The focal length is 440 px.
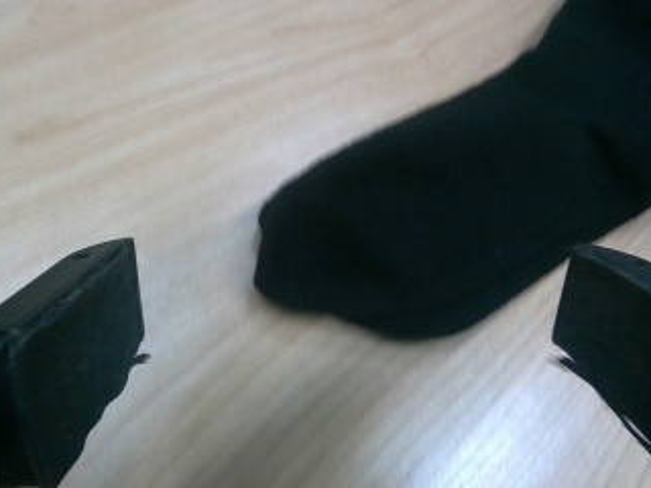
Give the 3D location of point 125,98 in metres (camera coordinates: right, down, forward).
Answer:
(-0.080, -0.058, 0.172)

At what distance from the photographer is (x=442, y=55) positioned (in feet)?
0.722

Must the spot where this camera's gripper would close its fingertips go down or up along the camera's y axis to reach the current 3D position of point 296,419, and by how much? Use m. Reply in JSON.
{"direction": "down", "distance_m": 0.044}

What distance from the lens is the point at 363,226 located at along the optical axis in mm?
140

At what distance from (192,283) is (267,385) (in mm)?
41

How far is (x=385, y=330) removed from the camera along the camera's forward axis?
146 millimetres

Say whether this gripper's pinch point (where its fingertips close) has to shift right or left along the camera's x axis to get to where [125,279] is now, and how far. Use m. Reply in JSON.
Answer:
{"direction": "left", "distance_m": 0.043}

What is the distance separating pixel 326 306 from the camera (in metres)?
0.140

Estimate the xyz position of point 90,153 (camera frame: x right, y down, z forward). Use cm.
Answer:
(-8.6, -3.3, 15.8)

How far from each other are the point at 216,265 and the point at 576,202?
0.471 feet

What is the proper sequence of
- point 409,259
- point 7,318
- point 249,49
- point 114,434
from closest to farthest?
point 7,318, point 114,434, point 409,259, point 249,49

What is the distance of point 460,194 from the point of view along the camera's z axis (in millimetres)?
161

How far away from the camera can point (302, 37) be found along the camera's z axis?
20.8 cm

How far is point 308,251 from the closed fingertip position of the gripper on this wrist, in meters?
0.027

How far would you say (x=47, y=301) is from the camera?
63 millimetres

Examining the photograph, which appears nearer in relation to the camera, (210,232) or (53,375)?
(53,375)

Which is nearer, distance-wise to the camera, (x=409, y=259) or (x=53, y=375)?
(x=53, y=375)

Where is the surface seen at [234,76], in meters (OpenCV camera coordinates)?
(-0.039, -0.072, 0.188)

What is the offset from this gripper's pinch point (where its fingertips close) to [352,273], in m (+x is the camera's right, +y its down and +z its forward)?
(0.004, 0.002, 0.025)

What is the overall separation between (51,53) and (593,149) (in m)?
0.228

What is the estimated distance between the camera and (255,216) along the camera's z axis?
158 mm

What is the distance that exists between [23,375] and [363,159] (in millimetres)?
121

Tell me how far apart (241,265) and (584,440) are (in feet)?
0.408

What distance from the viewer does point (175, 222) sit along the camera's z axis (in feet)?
0.496

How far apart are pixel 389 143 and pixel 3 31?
0.166 m

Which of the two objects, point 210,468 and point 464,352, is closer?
point 210,468

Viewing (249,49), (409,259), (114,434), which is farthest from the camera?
(249,49)
